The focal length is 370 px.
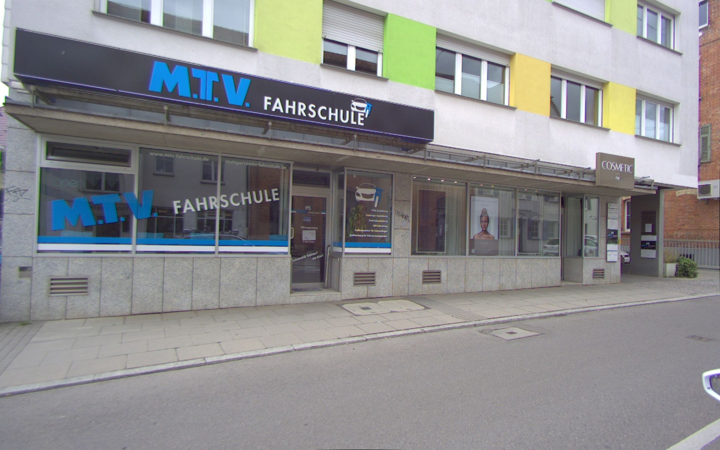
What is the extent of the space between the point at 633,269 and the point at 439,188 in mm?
10369

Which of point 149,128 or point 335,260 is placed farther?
point 335,260

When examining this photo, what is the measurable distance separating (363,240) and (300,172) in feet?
7.82

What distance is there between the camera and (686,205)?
62.2 ft

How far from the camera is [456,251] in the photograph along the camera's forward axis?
972 cm

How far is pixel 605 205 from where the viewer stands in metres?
11.3

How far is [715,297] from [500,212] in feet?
17.7

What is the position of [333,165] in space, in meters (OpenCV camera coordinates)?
(-0.63, -1.32, 8.11)

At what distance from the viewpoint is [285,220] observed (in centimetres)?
711

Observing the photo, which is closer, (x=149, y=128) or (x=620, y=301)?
(x=149, y=128)

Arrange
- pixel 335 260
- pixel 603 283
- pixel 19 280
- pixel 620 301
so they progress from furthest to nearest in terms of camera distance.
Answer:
1. pixel 603 283
2. pixel 620 301
3. pixel 335 260
4. pixel 19 280

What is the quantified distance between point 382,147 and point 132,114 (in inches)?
183

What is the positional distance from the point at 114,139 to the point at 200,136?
142 centimetres

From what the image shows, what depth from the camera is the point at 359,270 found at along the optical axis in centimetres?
785

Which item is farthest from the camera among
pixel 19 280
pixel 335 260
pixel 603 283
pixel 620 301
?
pixel 603 283

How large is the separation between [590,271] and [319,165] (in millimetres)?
8742

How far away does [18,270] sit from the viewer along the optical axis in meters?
5.53

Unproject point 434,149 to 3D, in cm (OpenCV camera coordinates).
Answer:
(151, -158, 771)

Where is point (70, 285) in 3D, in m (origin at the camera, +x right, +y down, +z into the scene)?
(-4.59, 0.87, 5.80)

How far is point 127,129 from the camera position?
584 centimetres

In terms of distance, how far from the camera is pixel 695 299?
8.65m

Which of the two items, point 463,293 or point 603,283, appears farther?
point 603,283

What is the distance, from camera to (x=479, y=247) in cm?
961
